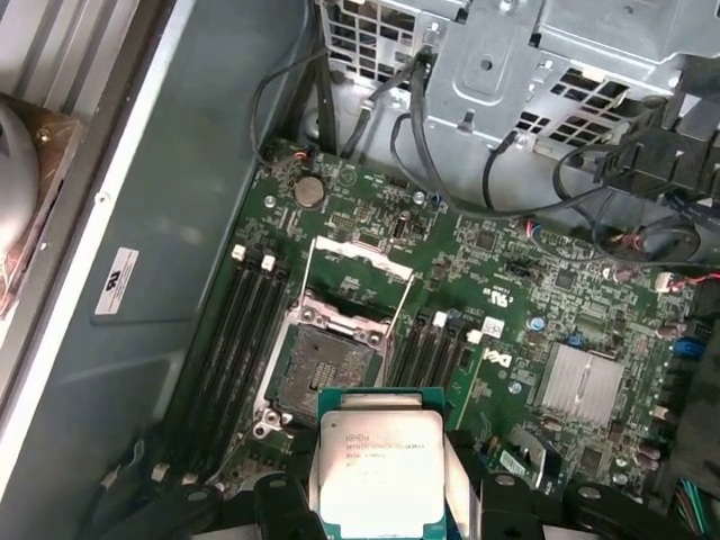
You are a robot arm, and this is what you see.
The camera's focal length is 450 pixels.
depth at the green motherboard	0.30 m.
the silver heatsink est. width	0.05 m.
